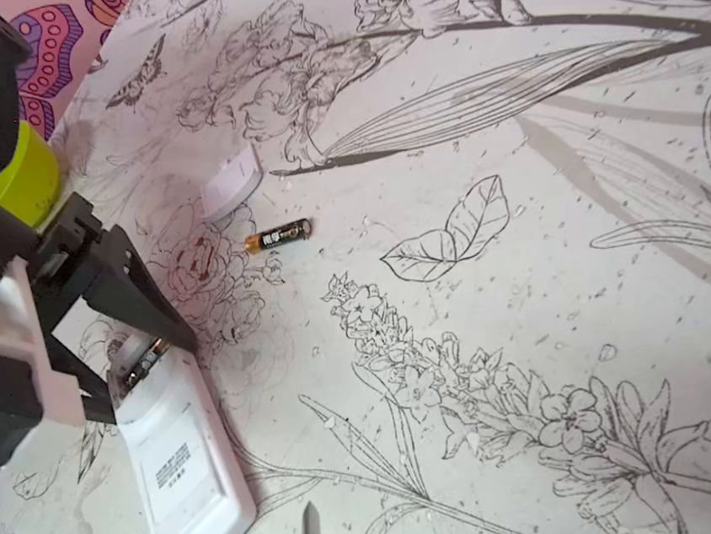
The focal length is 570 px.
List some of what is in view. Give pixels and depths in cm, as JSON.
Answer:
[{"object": "loose battery", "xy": [278, 238], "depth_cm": 32.5}, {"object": "small white cover", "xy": [232, 187], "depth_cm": 38.1}]

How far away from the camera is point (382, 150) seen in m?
0.322

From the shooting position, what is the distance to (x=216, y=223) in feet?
1.243

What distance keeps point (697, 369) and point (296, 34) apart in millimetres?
334

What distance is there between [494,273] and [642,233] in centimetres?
5.7

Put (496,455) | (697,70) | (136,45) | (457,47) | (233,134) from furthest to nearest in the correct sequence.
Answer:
(136,45), (233,134), (457,47), (697,70), (496,455)

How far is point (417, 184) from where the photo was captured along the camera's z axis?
0.974ft

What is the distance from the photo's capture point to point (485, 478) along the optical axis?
8.58 inches

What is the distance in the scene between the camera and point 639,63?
25.8 centimetres

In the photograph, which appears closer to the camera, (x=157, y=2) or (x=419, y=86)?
(x=419, y=86)

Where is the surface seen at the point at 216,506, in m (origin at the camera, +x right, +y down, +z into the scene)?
(-0.067, 0.107, 0.265)

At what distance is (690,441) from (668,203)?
8.3 centimetres

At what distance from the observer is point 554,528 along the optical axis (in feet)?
0.653

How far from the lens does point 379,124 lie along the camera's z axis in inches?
13.09

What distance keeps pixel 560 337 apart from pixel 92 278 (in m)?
0.215

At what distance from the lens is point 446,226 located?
27.6cm

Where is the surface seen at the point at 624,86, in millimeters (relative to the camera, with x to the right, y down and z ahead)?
(114, -72, 257)

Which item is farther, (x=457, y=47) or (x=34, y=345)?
(x=457, y=47)
